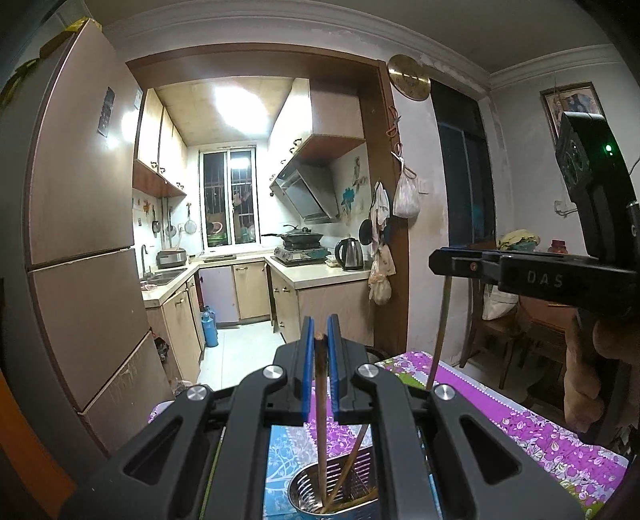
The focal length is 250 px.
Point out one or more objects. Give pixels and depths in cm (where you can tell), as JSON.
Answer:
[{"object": "wooden chopstick", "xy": [321, 408]}, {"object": "perforated metal utensil holder", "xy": [352, 486]}, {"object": "wooden chair", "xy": [506, 320], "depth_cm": 135.2}, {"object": "purple floral cloth", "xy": [540, 428]}]

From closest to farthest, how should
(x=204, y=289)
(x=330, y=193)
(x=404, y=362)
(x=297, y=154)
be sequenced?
(x=404, y=362) → (x=297, y=154) → (x=330, y=193) → (x=204, y=289)

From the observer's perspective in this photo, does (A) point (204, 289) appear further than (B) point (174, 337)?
Yes

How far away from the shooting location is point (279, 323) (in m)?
2.397

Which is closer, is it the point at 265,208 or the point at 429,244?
the point at 429,244

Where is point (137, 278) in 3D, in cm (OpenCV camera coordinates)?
(-72.5, 5.1, 77.5)

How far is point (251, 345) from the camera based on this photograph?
2.285 m

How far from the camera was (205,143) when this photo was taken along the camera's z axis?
2715mm

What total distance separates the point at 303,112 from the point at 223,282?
1.967 meters

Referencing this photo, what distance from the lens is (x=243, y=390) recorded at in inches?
2.69

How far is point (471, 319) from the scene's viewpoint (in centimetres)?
153.4

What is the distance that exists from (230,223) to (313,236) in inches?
63.62

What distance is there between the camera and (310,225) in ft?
8.835

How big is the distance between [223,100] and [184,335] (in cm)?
201.4

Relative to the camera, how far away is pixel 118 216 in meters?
0.628

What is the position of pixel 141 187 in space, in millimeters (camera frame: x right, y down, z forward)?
(-1723, -751, 1806)

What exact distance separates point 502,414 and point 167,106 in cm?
273.1

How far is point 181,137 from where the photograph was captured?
7.484 ft
